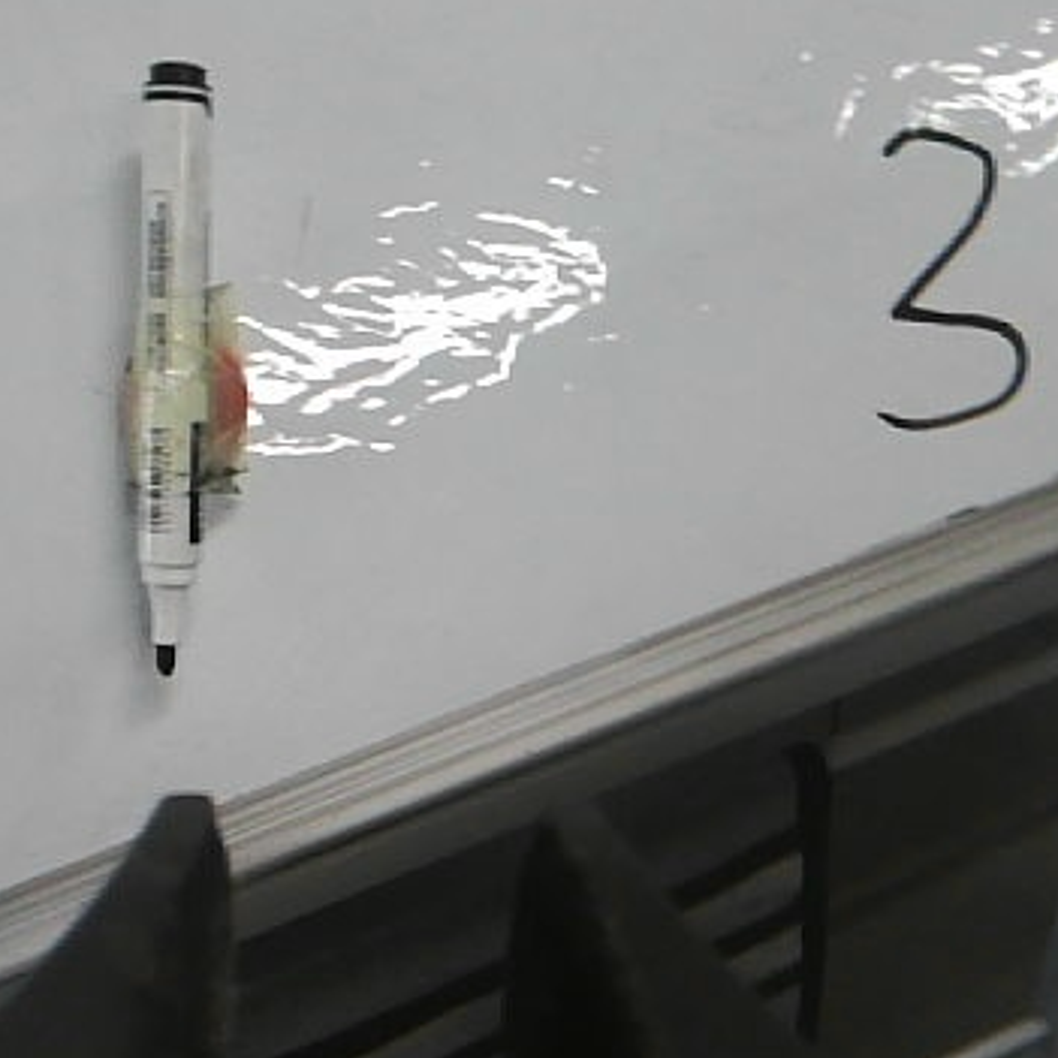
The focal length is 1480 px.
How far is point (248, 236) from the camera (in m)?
0.36
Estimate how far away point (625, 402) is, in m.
0.38
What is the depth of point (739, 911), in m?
0.51
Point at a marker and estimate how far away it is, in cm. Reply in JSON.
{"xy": [173, 275], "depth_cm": 32.8}
